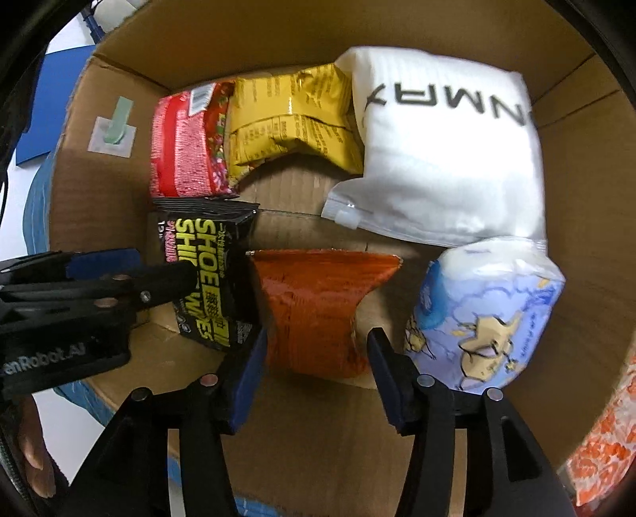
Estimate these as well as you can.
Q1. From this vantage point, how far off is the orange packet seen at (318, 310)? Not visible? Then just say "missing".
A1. 11.0 cm.

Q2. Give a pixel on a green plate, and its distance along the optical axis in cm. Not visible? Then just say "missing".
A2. missing

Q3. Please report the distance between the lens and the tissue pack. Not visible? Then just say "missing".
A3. 7.4 cm.

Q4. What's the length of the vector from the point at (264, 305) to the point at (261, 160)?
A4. 9.6 cm.

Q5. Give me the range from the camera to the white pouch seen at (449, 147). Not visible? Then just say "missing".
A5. 7.6 cm.

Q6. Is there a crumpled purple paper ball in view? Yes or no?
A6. No.

